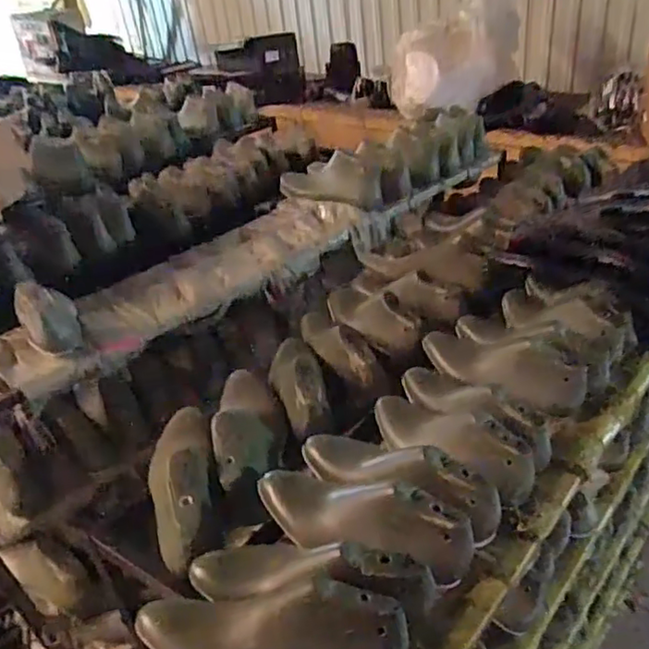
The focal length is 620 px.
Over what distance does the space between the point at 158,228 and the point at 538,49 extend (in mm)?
1626

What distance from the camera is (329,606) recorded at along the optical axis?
1.652 ft

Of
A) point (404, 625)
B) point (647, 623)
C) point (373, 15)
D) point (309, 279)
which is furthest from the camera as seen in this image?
point (373, 15)

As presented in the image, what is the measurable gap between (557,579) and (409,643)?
0.400 meters

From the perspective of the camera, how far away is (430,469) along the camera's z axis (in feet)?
1.931

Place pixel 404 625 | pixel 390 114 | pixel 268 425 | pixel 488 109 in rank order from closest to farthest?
1. pixel 404 625
2. pixel 268 425
3. pixel 488 109
4. pixel 390 114

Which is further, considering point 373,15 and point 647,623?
point 373,15

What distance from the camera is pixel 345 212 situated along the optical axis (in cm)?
136.1

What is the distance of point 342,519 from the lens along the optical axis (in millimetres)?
595

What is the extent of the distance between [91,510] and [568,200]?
3.879ft

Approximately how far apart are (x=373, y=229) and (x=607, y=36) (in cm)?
138.9

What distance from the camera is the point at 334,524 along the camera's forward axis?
0.597 metres

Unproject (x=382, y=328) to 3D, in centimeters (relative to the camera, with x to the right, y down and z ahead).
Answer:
(9.6, 1.0, 102.1)

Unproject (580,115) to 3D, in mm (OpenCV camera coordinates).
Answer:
(798, -643, 1976)

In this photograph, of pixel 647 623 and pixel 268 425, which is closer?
pixel 268 425

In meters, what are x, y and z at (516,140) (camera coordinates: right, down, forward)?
(0.538, -0.505, 1.777)

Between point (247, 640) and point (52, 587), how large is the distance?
2.485 feet

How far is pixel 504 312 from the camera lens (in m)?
1.008

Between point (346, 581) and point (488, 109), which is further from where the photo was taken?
point (488, 109)

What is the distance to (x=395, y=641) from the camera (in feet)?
1.605

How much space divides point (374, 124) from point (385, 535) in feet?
6.279

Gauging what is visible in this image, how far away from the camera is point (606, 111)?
189.1 centimetres

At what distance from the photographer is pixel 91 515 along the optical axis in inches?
44.56
